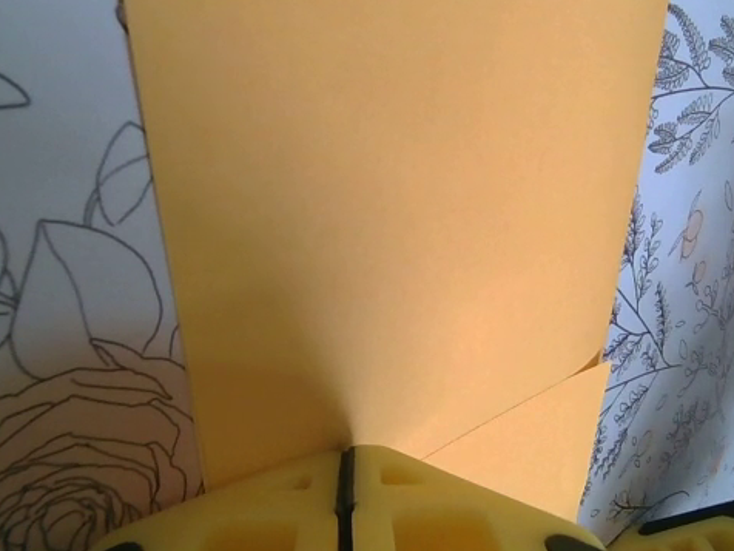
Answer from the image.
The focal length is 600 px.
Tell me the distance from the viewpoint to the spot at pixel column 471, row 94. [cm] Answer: Looks like 8.9 centimeters.
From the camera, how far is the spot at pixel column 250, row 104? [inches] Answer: It's 2.6 inches away.
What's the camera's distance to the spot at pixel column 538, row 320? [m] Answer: Around 0.123 meters.
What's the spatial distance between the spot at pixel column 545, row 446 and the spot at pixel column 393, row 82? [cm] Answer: I'd say 9.9 centimeters.
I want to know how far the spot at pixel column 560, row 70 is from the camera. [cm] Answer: About 10.3 centimeters.
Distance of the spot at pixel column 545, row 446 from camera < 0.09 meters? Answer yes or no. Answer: No.
